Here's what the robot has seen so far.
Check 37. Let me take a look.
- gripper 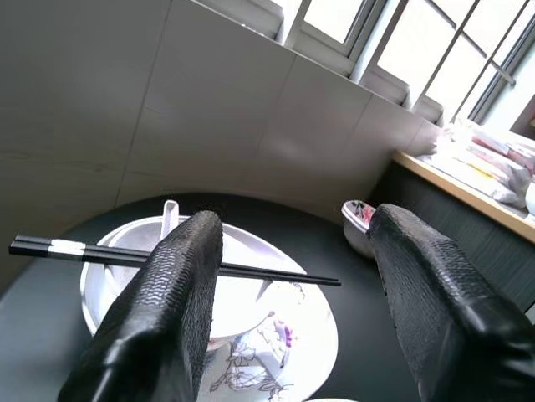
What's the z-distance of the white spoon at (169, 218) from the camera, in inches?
12.1

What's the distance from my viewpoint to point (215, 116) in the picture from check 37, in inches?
19.5

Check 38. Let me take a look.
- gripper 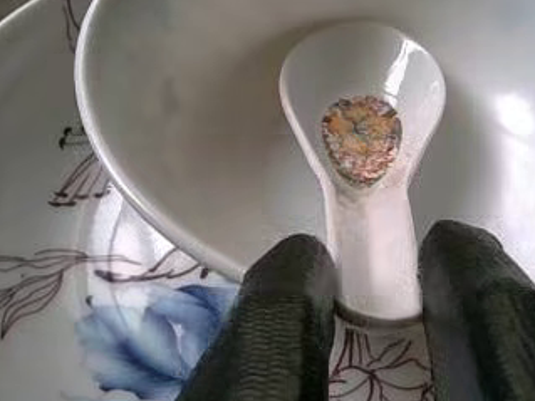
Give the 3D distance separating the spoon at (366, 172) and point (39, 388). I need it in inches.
3.3

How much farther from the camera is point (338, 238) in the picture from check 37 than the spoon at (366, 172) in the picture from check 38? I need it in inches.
18.2

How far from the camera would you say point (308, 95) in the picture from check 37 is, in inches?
22.1

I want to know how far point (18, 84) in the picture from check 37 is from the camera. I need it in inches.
14.3

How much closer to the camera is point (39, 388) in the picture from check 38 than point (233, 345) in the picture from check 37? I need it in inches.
5.7

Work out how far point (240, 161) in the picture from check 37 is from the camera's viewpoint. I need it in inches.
22.2

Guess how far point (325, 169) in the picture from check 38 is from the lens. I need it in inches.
6.2

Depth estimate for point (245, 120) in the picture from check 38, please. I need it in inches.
6.9

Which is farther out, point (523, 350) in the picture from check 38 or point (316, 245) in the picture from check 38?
point (316, 245) in the picture from check 38

